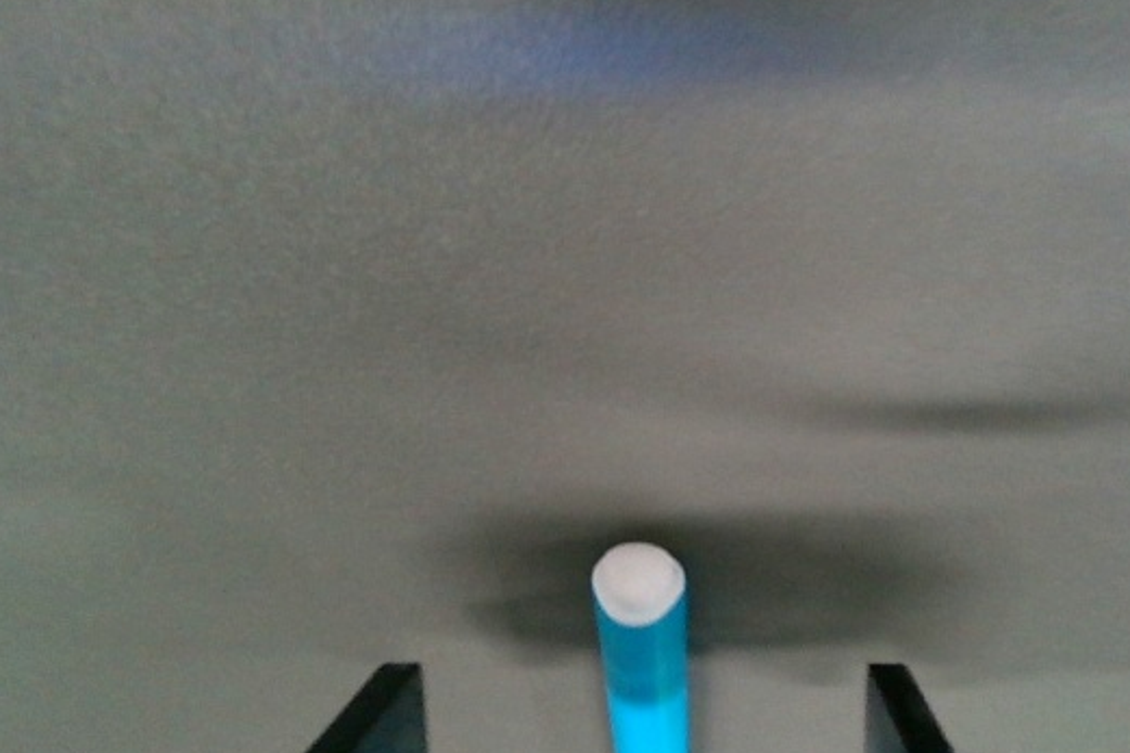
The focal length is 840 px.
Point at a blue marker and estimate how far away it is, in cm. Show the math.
Pixel: (645, 728)
Edges: (609, 729), (691, 725)
Size in pixels = sqrt((691 - 609)^2 + (729 - 725)^2) = 82 px
True size: about 1.5 cm
Depth = focal length * true size / size in pixels = 840 * 1.5 / 82 = 15.4 cm
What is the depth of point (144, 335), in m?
0.12
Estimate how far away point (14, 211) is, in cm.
10.3
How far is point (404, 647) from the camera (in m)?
0.16
